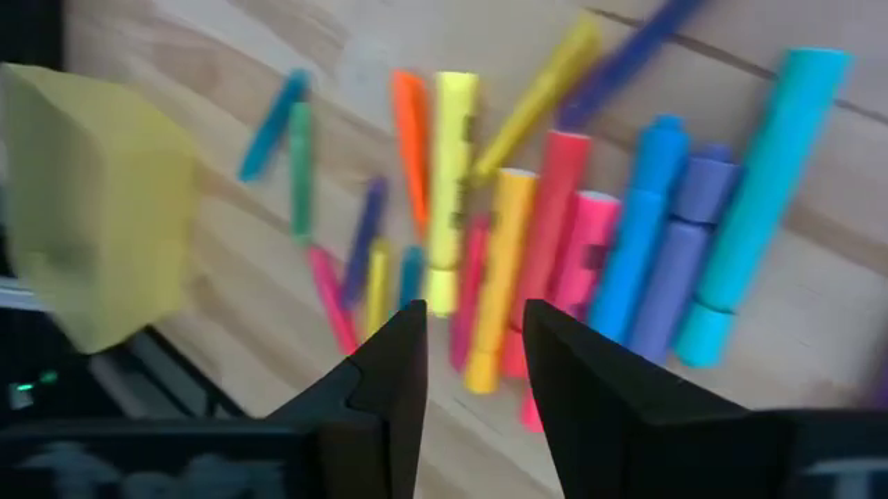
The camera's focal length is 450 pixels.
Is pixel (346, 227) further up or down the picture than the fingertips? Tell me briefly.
In the picture, pixel (346, 227) appears further up.
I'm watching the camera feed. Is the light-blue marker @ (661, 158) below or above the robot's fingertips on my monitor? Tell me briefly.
The light-blue marker @ (661, 158) appears above the robot's fingertips in the picture.
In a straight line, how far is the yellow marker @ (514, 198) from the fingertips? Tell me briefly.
102 mm.
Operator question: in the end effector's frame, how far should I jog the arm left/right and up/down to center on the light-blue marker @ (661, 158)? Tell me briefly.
It's 72 mm right and 27 mm up.
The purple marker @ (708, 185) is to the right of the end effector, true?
Yes.
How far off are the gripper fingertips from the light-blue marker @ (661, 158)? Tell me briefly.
Close to 107 mm.
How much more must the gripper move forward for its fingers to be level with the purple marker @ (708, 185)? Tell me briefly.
Estimated 67 mm.
